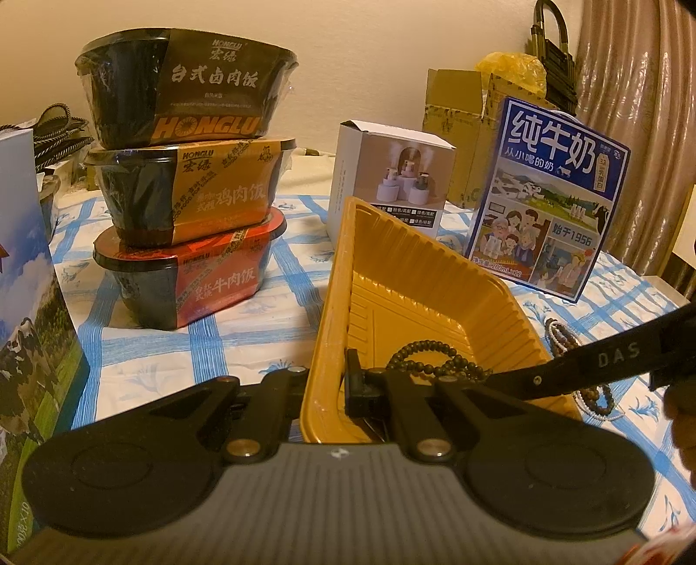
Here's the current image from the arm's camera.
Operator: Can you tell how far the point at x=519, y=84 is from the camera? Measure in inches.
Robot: around 40.3 inches
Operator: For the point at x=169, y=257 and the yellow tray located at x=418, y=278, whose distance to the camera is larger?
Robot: the yellow tray located at x=418, y=278
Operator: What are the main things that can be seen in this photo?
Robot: Stacked food bowls, boxes, a tray, beads, a cloth, a curtain and a gripper
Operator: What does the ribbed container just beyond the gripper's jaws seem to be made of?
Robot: It seems to be made of molded plastic.
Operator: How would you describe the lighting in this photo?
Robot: Warm, fairly dim indoor light
